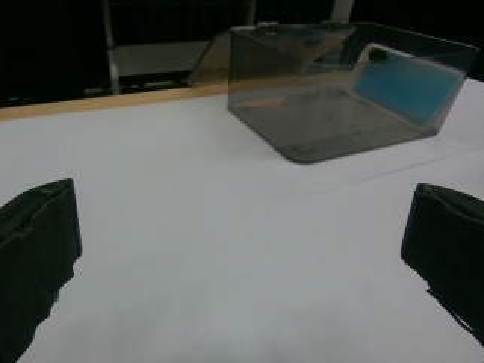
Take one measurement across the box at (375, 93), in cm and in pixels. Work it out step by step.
True span ≈ 25.8 cm
Edges: (229, 93), (457, 93)
Apparent span = 457 − 229 = 228 px
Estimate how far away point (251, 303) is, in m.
0.199
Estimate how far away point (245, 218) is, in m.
0.261
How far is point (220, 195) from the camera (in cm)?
28.3
